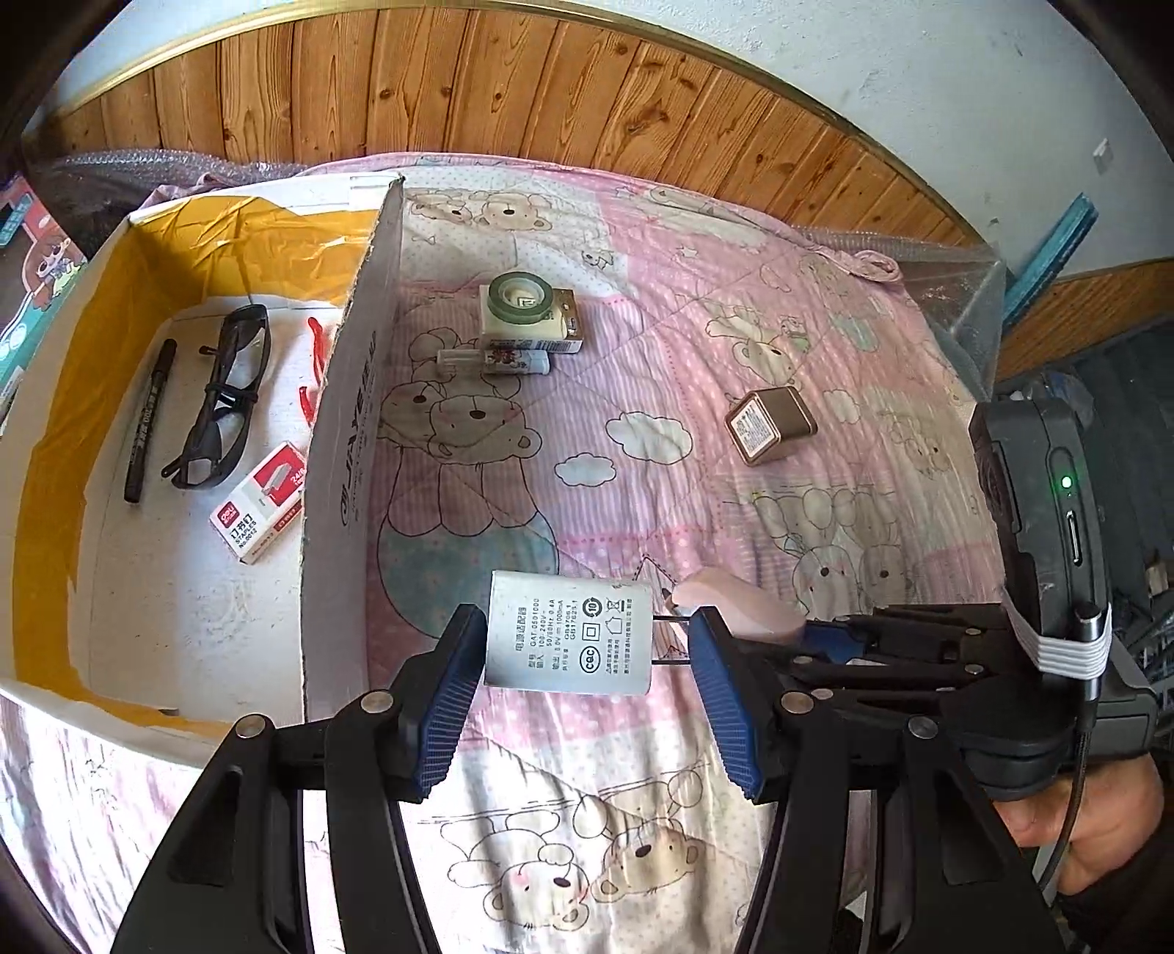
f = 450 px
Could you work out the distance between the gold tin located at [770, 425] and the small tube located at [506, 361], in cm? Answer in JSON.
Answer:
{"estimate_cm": 19.8}
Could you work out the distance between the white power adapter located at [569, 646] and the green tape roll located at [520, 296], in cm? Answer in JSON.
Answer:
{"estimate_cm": 27.9}
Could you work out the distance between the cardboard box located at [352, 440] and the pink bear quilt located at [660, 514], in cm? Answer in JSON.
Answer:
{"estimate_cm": 20.0}
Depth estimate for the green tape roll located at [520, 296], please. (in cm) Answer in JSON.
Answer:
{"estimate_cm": 30.8}
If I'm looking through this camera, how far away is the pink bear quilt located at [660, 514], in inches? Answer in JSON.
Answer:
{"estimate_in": 11.9}
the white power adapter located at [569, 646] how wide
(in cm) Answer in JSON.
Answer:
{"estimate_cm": 2.9}
